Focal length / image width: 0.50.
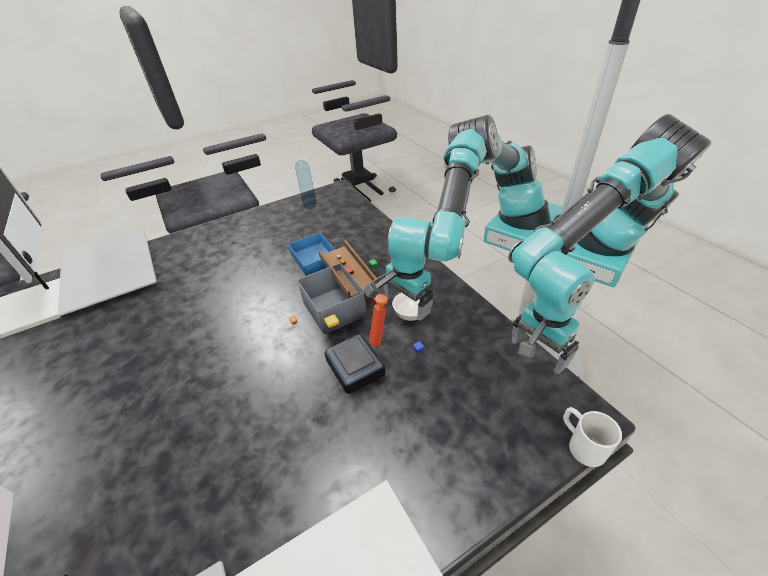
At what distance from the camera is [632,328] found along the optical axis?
2.134 m

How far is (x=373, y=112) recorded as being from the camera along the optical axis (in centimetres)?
498.3

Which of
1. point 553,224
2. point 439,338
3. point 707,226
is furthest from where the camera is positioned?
point 707,226

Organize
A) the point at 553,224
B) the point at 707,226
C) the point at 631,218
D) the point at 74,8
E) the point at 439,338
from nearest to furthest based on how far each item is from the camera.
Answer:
the point at 553,224
the point at 439,338
the point at 631,218
the point at 707,226
the point at 74,8

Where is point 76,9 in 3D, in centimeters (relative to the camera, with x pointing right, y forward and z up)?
(-277.2, 356.9, 251.0)

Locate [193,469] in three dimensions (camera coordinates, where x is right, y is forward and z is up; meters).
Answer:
(-0.431, 0.895, -0.410)

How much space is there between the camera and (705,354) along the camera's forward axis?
1.982 meters

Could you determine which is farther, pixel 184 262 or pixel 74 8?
pixel 74 8

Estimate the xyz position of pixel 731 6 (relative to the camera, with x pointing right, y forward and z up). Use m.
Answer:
(1.865, 2.125, 1.511)

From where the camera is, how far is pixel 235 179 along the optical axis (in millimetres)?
2452

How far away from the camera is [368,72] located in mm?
5246

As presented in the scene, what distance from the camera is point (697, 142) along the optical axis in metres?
0.743

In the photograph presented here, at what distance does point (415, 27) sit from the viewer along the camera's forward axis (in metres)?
4.393

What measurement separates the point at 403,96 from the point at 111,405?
501.1 cm

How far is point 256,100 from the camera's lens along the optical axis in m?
4.742

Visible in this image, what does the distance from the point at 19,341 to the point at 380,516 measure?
1239 mm

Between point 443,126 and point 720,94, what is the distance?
8.634ft

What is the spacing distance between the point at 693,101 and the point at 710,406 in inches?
72.95

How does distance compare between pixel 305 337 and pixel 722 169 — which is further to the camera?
pixel 722 169

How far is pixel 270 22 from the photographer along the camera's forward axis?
4377mm

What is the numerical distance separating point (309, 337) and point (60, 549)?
684 millimetres

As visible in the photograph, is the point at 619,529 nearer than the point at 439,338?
No

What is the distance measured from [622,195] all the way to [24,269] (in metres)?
1.571
